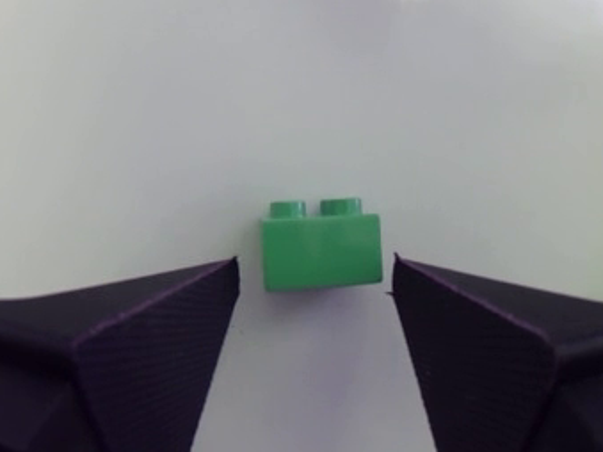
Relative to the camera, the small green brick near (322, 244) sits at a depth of 4 in.
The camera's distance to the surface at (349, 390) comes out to 6 in.
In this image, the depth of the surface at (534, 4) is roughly 6 in.
